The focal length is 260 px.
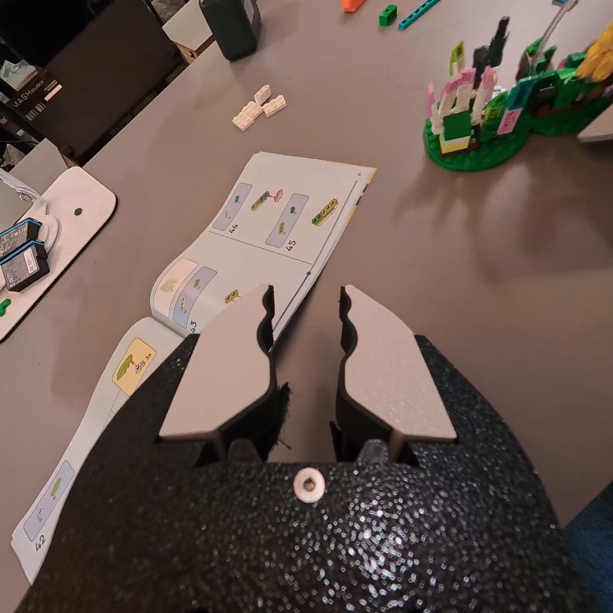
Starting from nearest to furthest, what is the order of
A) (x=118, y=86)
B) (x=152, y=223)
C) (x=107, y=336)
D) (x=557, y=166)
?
(x=557, y=166) < (x=107, y=336) < (x=152, y=223) < (x=118, y=86)

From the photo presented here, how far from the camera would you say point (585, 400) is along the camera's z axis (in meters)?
0.126

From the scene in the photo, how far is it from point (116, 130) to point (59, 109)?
0.072 meters

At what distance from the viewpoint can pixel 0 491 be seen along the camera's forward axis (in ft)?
0.721

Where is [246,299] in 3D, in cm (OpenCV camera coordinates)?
(-2.6, -0.3, 11.3)

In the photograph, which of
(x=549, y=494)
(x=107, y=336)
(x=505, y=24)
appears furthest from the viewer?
(x=107, y=336)

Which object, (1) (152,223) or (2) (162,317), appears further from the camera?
(1) (152,223)

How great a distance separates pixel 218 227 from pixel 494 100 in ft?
0.735

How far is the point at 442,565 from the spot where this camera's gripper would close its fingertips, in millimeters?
117

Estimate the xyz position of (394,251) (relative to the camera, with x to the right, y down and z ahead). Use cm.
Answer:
(6.3, -3.9, 18.3)

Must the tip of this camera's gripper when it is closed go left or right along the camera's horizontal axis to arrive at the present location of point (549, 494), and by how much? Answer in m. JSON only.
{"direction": "right", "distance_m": 0.112}

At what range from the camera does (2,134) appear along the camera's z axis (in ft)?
4.308

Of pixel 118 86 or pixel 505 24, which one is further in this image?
pixel 118 86

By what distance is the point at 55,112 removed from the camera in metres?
0.399

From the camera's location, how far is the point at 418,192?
0.192 m

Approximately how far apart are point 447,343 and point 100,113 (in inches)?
23.46

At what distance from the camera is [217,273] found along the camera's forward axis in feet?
0.697

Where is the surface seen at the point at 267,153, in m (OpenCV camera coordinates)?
(-0.039, -0.154, 0.258)

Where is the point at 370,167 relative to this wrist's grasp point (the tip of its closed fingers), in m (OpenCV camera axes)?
(0.052, -0.105, 0.069)

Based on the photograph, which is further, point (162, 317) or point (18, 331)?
point (18, 331)

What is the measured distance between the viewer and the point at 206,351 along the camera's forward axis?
0.279 ft

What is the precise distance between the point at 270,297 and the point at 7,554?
0.975 feet

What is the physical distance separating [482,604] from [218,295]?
0.195 m

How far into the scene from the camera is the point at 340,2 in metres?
0.288

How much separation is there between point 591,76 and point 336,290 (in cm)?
18.0

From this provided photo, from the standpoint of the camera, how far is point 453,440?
61mm

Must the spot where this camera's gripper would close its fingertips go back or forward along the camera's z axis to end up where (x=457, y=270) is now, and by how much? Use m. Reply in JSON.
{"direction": "forward", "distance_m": 0.021}
